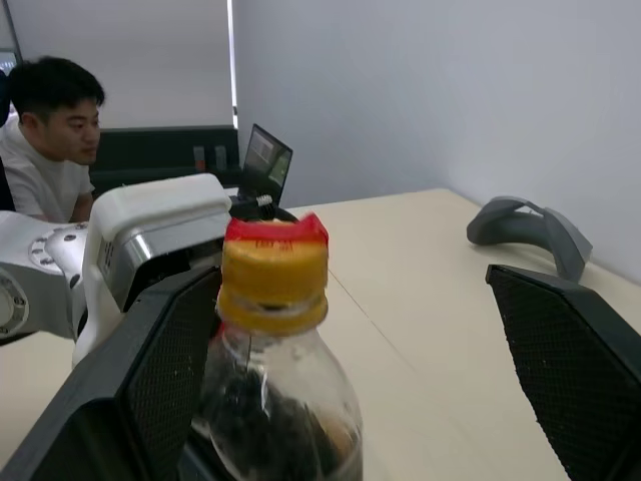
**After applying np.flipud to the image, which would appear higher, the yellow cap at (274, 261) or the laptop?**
the yellow cap

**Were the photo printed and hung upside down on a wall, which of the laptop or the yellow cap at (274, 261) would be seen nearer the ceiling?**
the yellow cap

